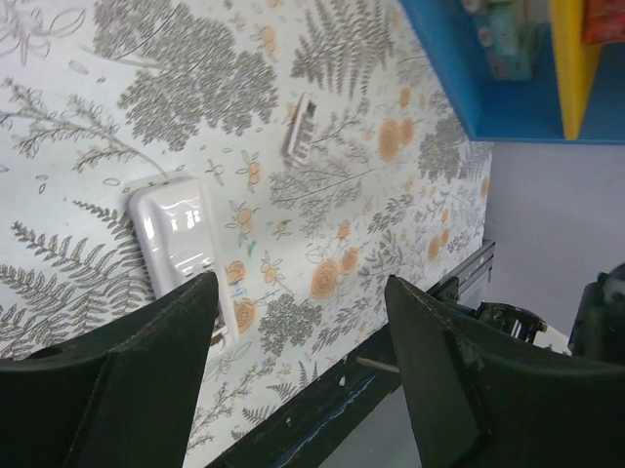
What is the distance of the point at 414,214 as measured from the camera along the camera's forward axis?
1.650 ft

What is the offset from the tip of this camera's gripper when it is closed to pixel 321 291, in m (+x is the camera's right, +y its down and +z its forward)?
(0.018, 0.035, 0.232)

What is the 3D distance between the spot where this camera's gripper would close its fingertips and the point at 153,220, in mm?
112

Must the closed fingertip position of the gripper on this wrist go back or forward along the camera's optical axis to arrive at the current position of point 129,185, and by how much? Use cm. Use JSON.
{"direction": "forward", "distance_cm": 7.1}

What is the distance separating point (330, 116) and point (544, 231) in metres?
0.59

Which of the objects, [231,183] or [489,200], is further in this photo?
[489,200]

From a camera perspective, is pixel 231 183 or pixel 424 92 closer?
pixel 231 183

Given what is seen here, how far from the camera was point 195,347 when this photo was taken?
0.12 m

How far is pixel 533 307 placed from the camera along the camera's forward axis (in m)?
0.78

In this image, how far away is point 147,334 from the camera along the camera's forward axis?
0.09m

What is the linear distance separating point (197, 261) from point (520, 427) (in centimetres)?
20.7

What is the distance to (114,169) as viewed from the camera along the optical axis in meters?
0.21

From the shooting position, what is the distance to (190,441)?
291 mm

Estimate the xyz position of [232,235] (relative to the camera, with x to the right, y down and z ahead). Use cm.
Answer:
(-5.3, -0.2, 28.4)

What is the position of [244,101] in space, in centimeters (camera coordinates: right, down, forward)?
(-4.2, -9.6, 26.9)

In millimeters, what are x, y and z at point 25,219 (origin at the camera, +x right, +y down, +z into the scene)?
(-137, -9, 186)

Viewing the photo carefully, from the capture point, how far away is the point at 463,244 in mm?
670

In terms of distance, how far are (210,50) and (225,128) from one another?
4.9 centimetres

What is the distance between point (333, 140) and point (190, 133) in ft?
0.48

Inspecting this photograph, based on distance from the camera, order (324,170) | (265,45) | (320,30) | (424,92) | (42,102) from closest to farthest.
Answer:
1. (42,102)
2. (265,45)
3. (320,30)
4. (324,170)
5. (424,92)

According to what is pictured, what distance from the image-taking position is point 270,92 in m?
0.28

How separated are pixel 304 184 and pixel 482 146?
0.45 metres

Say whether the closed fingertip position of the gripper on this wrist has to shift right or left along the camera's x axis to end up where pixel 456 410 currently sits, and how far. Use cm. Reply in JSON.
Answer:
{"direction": "right", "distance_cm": 3.3}

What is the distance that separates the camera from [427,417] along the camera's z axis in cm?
9.9

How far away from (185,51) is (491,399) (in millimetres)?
241

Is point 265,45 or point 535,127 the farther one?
point 535,127

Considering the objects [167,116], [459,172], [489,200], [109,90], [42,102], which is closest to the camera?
[42,102]
